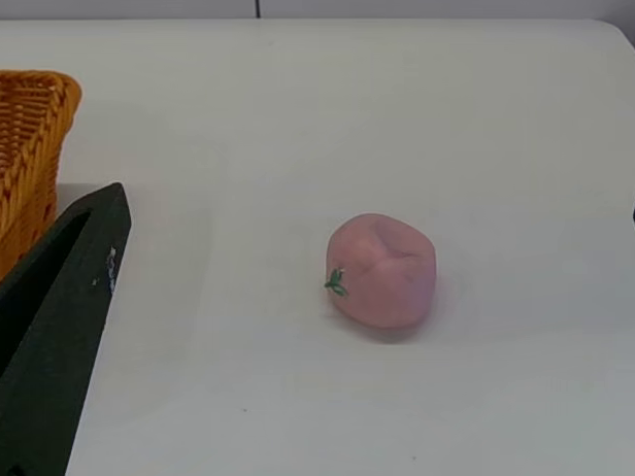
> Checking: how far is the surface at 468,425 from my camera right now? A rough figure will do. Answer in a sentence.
I'd say 291 mm.
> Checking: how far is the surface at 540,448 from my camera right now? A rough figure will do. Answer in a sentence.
It's about 281 mm away.
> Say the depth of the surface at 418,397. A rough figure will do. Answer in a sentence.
I'd estimate 303 mm.
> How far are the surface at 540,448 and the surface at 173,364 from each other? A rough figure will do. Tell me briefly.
Roughly 171 mm.
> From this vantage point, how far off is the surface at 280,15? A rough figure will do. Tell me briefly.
Somewhere near 660 mm.
